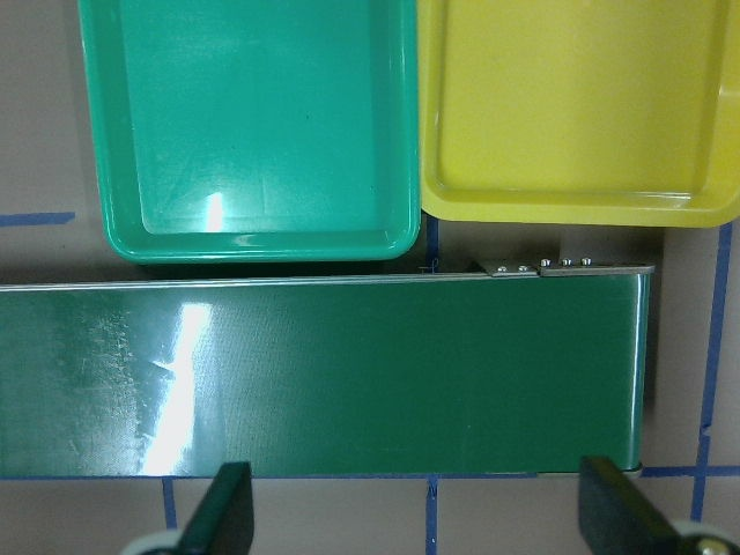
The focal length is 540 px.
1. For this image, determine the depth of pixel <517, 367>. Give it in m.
Approximately 0.391 meters.
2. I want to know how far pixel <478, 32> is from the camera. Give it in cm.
Approximately 41.1 centimeters.
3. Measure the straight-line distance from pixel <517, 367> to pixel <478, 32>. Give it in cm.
Approximately 25.4 centimeters.
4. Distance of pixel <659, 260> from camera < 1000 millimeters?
Yes.
